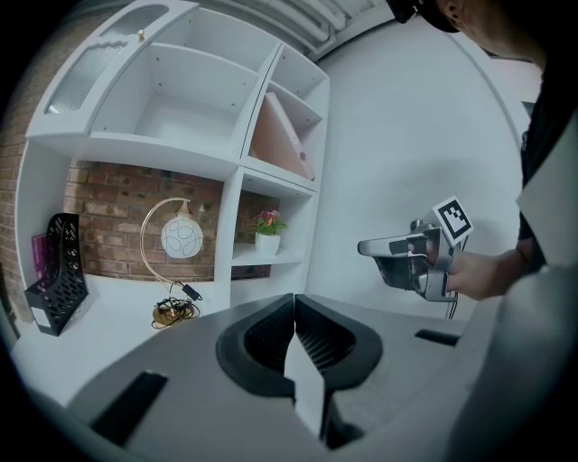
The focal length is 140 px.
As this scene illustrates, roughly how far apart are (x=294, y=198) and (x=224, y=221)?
0.992 feet

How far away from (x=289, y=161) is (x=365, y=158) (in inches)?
13.98

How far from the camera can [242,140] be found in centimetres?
31.2

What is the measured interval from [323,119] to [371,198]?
0.390 meters

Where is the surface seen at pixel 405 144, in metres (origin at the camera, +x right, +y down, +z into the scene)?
(0.456, -0.339, 0.393)

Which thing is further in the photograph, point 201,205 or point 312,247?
point 312,247

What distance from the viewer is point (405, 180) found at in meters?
0.406

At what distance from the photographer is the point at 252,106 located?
1.004 ft

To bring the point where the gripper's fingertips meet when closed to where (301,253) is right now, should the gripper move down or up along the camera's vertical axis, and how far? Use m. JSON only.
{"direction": "down", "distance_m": 0.036}

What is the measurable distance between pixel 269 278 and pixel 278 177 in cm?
50.1

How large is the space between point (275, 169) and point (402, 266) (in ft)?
1.256

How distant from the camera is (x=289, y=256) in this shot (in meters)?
0.482

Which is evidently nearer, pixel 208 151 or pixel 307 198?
pixel 208 151

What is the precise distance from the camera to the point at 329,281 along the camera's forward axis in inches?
24.58

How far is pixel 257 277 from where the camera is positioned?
0.669m

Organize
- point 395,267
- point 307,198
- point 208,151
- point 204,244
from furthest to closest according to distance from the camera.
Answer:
point 204,244 → point 307,198 → point 208,151 → point 395,267

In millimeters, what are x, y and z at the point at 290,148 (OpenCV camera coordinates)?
(0, -274, 418)

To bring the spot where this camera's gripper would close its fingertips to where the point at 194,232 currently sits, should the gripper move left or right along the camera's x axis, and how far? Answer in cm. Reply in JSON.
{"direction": "left", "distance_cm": 29.7}

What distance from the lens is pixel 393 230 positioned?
0.437m

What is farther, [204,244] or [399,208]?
[204,244]

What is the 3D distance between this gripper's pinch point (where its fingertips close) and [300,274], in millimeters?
414

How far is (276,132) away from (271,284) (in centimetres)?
66.1

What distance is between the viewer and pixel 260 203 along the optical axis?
0.683m

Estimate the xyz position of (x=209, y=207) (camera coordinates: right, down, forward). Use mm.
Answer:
(-361, -97, 550)

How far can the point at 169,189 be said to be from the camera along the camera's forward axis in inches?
17.19

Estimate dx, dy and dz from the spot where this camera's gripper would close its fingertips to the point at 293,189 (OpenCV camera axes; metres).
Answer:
(0.004, -0.186, 0.322)

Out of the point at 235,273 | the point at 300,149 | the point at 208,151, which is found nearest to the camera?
the point at 208,151
